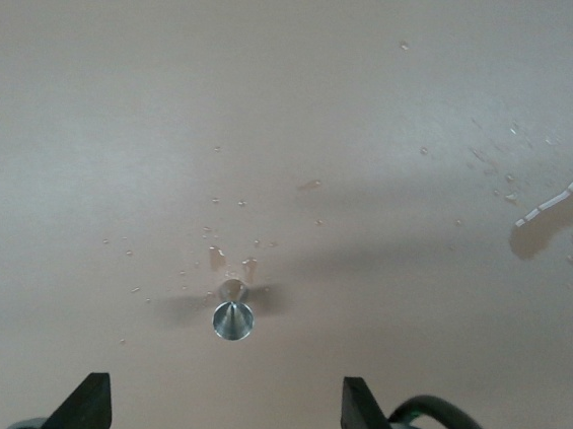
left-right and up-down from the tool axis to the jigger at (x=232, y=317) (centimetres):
left by 1.2; down by 4.6
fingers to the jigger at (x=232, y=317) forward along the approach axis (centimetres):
29.3
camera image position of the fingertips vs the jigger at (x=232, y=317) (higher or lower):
lower
